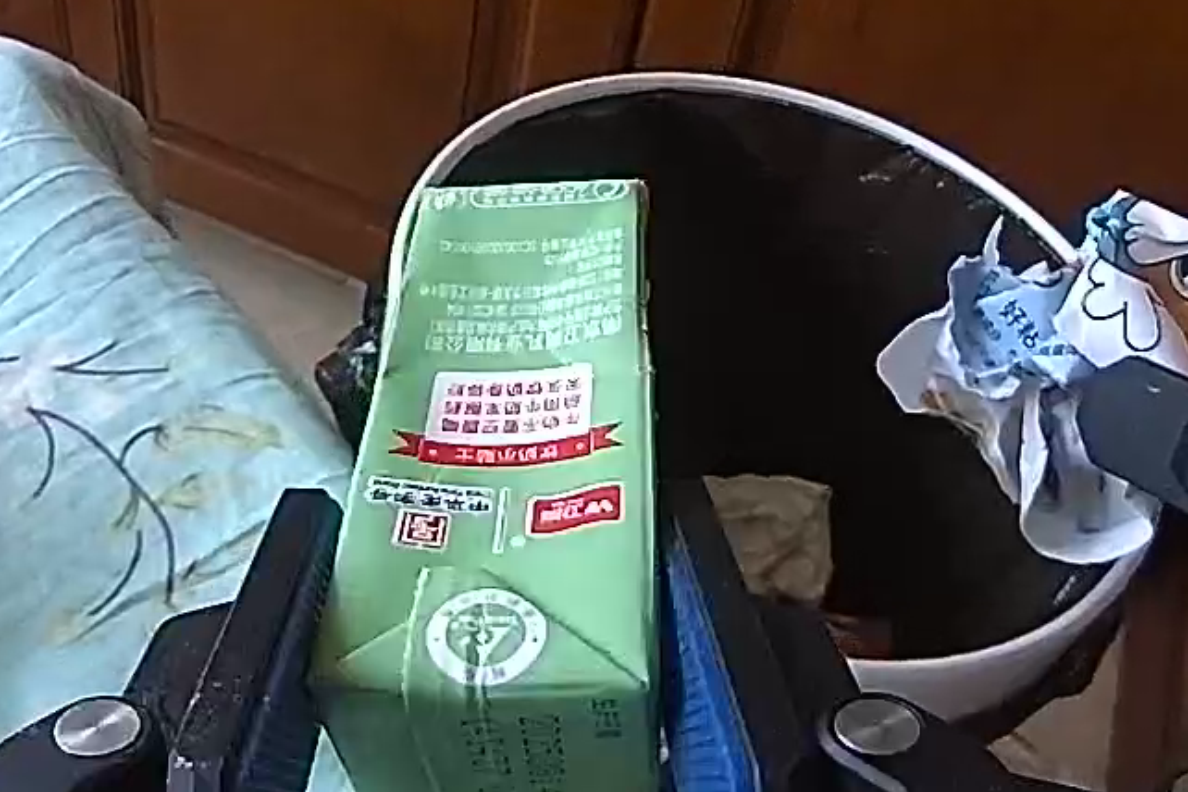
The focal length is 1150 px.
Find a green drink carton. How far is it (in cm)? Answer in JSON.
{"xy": [480, 668], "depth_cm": 9.3}
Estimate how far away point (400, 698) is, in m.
0.092
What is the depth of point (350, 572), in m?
0.103
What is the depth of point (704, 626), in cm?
9.0
